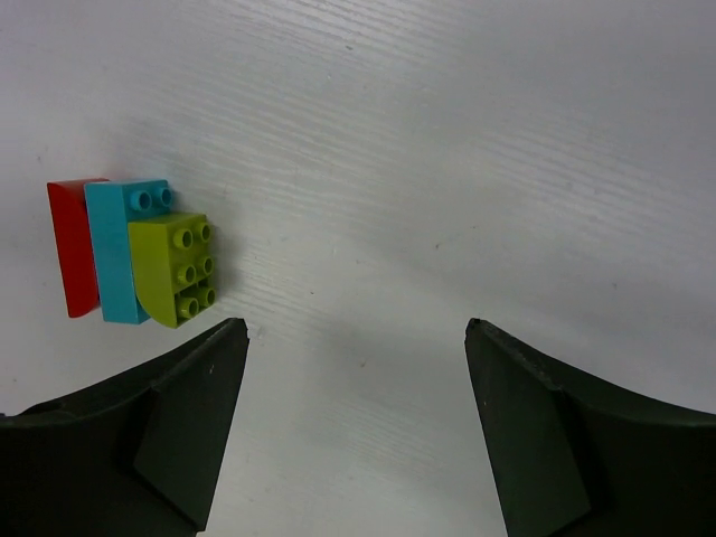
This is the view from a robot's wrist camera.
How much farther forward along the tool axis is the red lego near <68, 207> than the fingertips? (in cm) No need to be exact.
6 cm.

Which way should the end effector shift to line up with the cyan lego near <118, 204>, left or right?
Left.

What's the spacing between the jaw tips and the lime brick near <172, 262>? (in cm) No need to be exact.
9 cm.

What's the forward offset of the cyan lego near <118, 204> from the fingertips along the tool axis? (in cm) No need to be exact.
6 cm.

